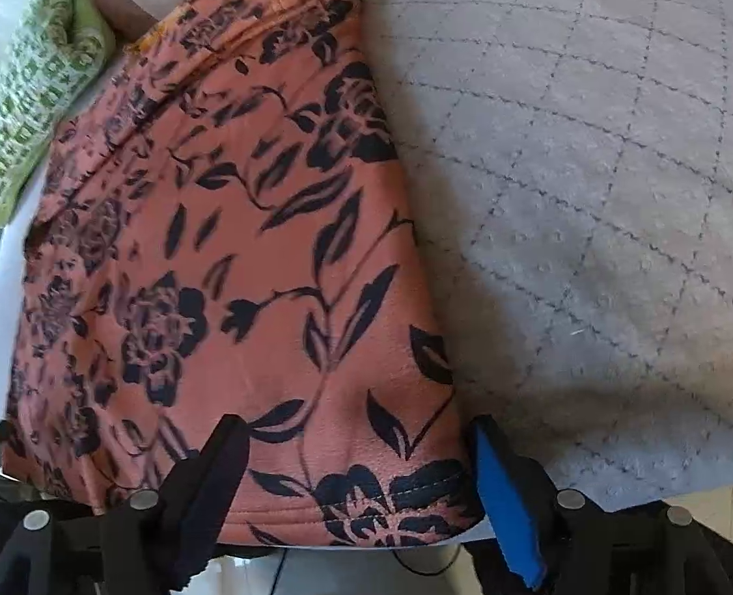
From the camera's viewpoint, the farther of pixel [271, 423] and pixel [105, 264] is pixel [105, 264].
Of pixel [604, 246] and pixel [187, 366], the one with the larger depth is pixel [187, 366].
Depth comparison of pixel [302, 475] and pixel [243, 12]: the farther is pixel [243, 12].
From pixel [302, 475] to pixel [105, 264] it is 20.9 cm.
